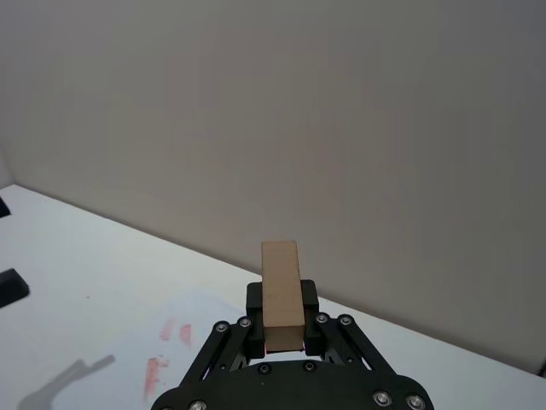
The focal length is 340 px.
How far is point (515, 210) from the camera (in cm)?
26.5
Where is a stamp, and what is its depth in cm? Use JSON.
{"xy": [281, 291], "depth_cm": 15.9}
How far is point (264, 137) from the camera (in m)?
0.36
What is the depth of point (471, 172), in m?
0.27
